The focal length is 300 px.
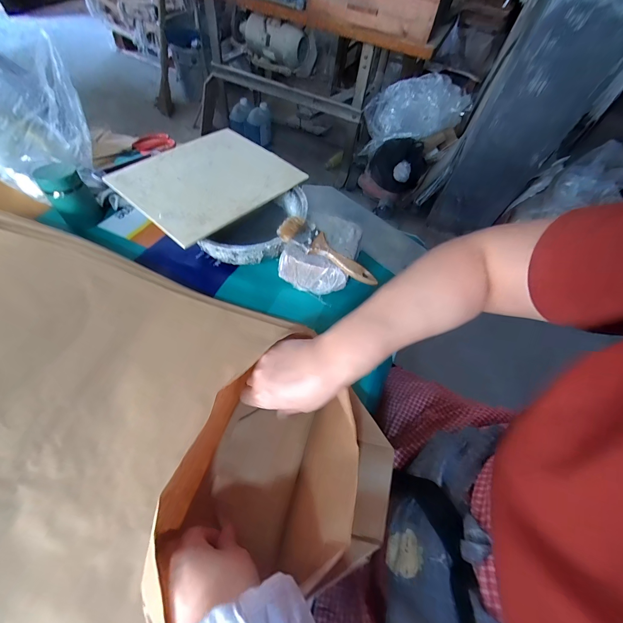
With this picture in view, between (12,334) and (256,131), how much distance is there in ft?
6.288

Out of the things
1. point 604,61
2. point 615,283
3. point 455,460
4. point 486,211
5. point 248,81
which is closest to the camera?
point 615,283

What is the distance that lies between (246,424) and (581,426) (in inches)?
11.87

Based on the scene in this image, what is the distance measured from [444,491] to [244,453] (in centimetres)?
21.6

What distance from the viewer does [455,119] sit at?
167.5cm

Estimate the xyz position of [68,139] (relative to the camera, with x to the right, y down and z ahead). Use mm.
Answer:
(-504, -357, 620)

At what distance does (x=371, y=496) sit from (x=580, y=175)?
145.0 cm

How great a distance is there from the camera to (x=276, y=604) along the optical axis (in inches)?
7.66

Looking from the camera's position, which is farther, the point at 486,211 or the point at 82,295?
the point at 486,211

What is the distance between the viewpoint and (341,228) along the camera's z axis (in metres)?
0.537

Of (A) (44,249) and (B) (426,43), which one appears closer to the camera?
(A) (44,249)

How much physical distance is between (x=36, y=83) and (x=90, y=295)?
47.3 centimetres

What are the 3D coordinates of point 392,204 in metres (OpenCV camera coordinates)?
(0.462, -0.611, 1.712)

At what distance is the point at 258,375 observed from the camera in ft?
0.980

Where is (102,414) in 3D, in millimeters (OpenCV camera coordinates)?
(-240, 119, 344)

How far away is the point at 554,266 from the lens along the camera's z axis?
0.240m

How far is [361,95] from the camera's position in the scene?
1.793 metres

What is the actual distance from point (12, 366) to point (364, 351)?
0.396 m

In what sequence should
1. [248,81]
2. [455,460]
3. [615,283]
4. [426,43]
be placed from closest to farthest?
[615,283], [455,460], [426,43], [248,81]

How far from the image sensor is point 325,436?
1.093ft

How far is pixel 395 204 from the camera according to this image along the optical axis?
5.610 feet

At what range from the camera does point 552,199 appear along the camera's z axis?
118.1 centimetres

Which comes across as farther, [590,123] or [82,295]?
[590,123]
